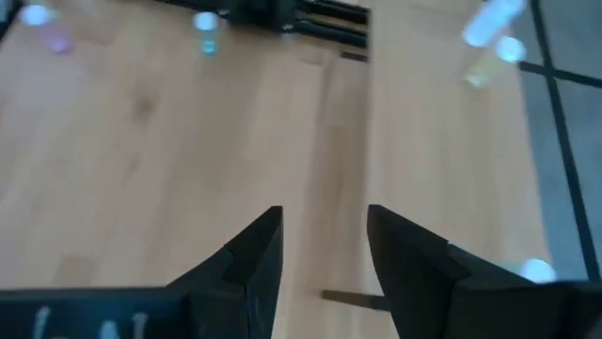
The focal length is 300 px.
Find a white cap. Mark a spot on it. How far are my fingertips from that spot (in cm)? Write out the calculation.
Where the fingertips would meet: pixel (330, 217), depth: about 10.9 cm
White cap: pixel (205, 18), depth: about 43.8 cm
Ahead = object depth - fingertip depth = 43.8 - 10.9 = 32.9 cm
Right of the fingertips: about -14.9 cm
Down from the fingertips: about -23.3 cm
Total distance = sqrt(ahead^2 + right^2 + down^2) = sqrt(32.9^2 + (-14.9)^2 + (-23.3)^2) = 43.0 cm
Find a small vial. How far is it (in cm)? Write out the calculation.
Position in the image: (502, 56)
Opposite edges: (485, 51), (501, 70)
Apparent size = sqrt((501 - 485)^2 + (70 - 51)^2) = 25 px
Physical size: about 2.6 cm
Distance = focal length * physical size / apparent size = 300 * 2.6 / 25 = 31.2 cm
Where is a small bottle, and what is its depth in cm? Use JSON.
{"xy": [39, 17], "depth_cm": 40.1}
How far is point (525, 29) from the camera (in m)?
1.863
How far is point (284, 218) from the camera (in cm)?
42.3
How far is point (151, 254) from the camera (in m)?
0.381
